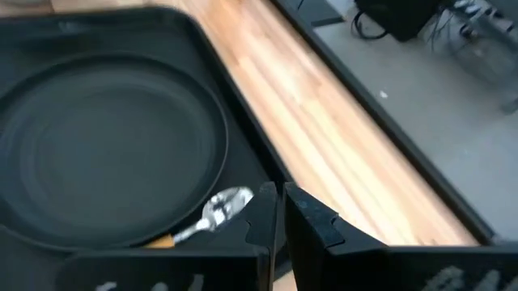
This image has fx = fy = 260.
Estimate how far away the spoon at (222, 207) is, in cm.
27.8
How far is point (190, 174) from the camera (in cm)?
30.4
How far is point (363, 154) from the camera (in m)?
0.403
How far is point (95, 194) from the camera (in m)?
0.277
